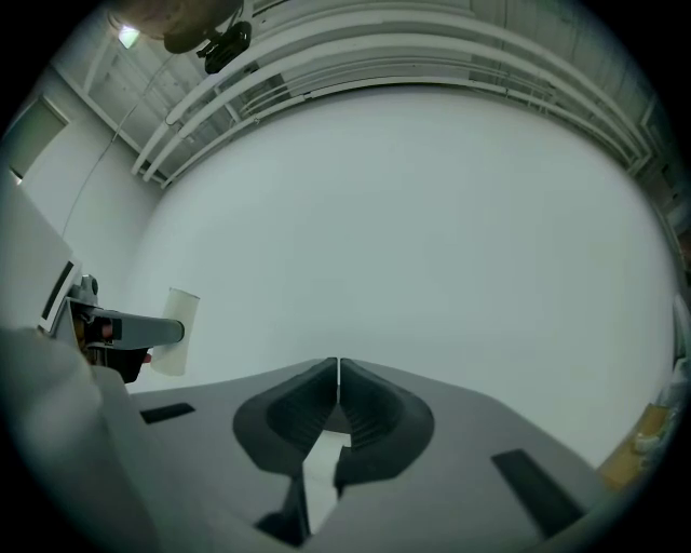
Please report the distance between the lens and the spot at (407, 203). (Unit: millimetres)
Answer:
330mm
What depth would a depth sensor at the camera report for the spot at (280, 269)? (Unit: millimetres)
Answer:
346mm
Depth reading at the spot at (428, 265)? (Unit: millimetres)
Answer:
277mm
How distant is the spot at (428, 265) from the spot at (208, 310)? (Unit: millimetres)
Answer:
537mm
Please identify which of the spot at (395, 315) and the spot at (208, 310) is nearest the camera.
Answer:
The spot at (395, 315)
